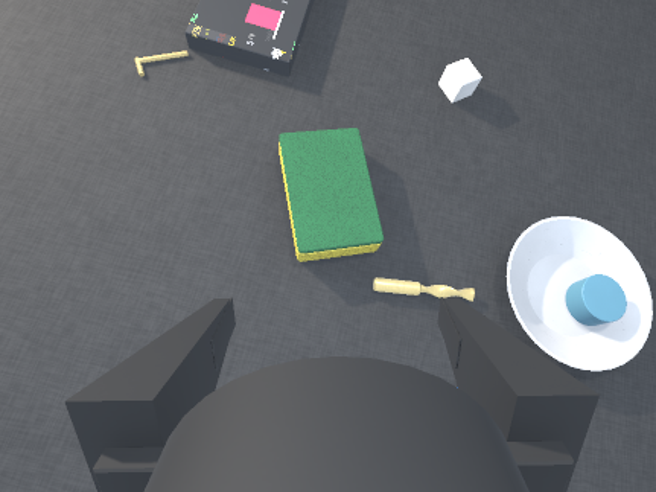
What's the range from the camera to the drill bit?
[A] 251 millimeters
[B] 358 millimeters
[B] 358 millimeters
Relative to the claw's center line in the wrist camera, how far up or down is the cube at (x=460, y=79)?
[A] up: 68 millimeters
[B] down: 68 millimeters
[A] up: 68 millimeters
Before grasping the cube at (x=460, y=79), should you move the gripper right?
[A] No
[B] Yes
[B] Yes
